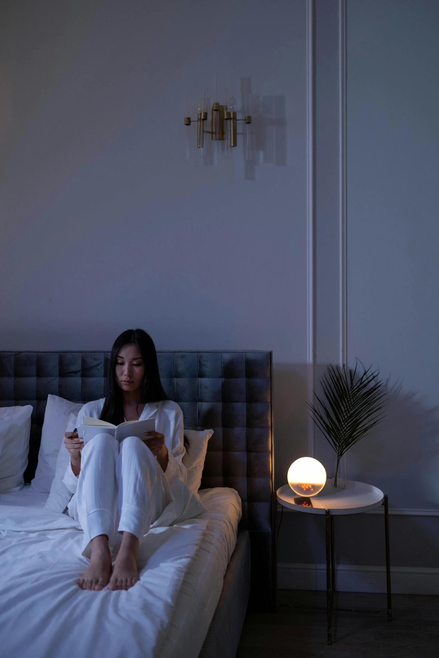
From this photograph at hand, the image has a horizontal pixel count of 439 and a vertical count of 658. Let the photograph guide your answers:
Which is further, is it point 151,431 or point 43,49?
point 43,49

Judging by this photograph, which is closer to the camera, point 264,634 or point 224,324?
point 264,634

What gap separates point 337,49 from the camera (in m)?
2.67

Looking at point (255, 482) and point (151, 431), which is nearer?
point (151, 431)

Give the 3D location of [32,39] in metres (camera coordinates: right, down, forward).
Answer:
(-1.05, -1.63, 2.88)

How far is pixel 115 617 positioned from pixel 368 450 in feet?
5.81

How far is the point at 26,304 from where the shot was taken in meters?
2.90

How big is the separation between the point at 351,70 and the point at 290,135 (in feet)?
1.48

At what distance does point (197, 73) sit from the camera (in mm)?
2752

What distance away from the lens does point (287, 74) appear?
8.86ft

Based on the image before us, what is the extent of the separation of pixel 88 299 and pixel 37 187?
0.70 meters

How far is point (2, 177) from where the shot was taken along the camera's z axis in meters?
2.92

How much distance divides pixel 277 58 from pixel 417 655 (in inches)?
112

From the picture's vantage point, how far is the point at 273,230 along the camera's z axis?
271cm

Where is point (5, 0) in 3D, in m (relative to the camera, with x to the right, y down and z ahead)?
(-1.21, -1.86, 2.90)

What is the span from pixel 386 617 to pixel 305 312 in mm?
1472

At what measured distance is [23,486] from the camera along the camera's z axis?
2480 mm

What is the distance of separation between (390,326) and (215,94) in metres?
1.53

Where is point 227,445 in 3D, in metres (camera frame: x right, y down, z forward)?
(0.04, 0.57, 2.51)

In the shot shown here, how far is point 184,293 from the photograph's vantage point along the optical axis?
277 cm

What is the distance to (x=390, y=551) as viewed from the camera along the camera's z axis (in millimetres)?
2615
